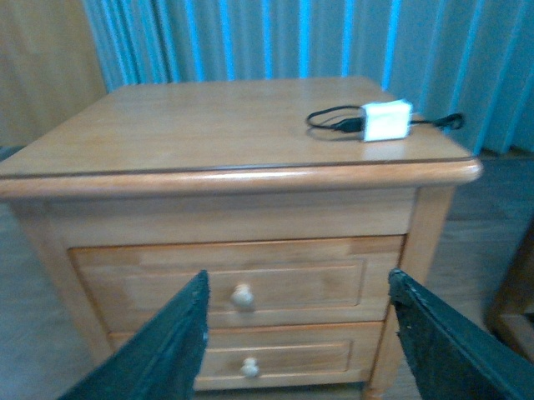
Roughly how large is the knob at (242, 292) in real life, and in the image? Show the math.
True size ≈ 2.7 cm
Opposite edges: (242, 284), (242, 306)
Apparent size = 306 − 284 = 22 px
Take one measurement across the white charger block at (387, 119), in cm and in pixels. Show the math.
True size ≈ 3.8 cm
Opposite edges: (386, 102), (389, 139)
Apparent size = √((389 − 386)² + (139 − 102)²) = 37 px
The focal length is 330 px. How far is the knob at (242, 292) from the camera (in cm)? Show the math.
Distance = focal length × true size ÷ apparent size = 330 × 2.7 ÷ 22 = 40.5 cm
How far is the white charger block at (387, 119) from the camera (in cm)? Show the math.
Distance = focal length × true size ÷ apparent size = 330 × 3.8 ÷ 37 = 33.9 cm
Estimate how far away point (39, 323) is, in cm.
75.6
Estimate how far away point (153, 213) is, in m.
0.34
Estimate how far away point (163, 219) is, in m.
0.34
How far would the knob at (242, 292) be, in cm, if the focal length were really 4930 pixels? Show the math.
Distance = focal length × true size ÷ apparent size = 4930 × 2.7 ÷ 22 = 605.0 cm
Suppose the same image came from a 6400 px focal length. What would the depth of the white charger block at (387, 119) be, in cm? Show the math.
Distance = focal length × true size ÷ apparent size = 6400 × 3.8 ÷ 37 = 657.3 cm
